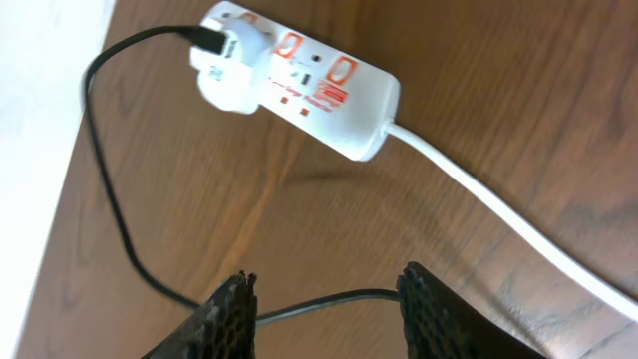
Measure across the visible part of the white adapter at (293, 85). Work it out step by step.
Real size ≈ 13.3 cm
Edges: (222, 54), (385, 126)
Size in the image = sqrt((385 - 222)^2 + (126 - 54)^2) = 178 px
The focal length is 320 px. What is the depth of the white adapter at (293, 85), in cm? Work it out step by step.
Depth = focal length * real size / size in the image = 320 * 13.3 / 178 = 23.9 cm
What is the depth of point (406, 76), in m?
0.235
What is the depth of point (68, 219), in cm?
48.8
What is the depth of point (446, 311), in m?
0.066
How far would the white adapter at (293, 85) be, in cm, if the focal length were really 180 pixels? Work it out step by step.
Depth = focal length * real size / size in the image = 180 * 13.3 / 178 = 13.4 cm
